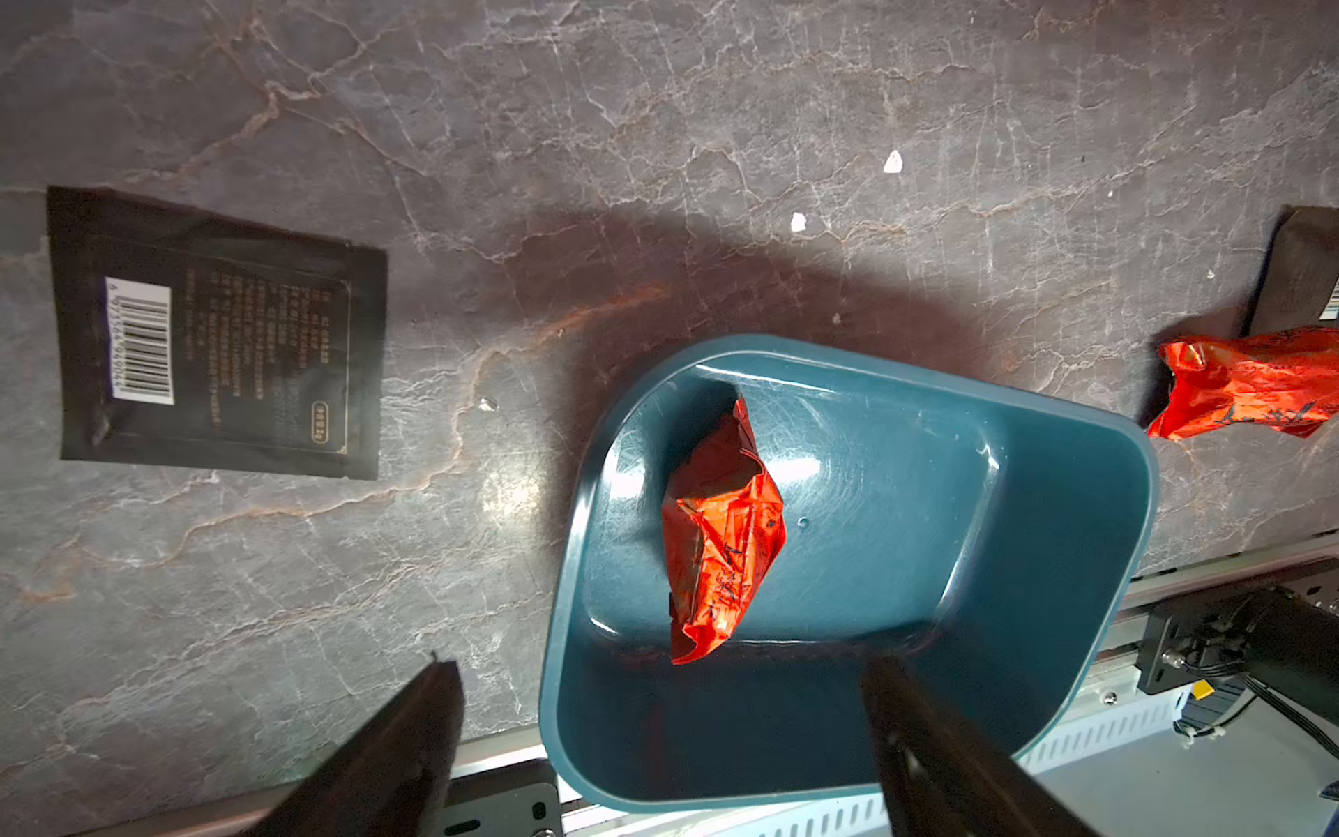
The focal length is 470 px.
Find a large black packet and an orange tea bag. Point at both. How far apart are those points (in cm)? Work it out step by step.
Large black packet: pixel (220, 321), depth ~ 15.6 cm
Orange tea bag: pixel (722, 498), depth ~ 17.7 cm
Difference across the image ~ 17.9 cm
Depth difference = 17.7 - 15.6 = 2.1 cm
Total distance = sqrt(difference across the image**2 + depth difference**2) = sqrt(17.9**2 + 2.1**2) = 18.0 cm
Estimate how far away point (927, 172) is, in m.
0.204
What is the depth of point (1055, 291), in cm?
23.8
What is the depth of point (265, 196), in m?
0.150
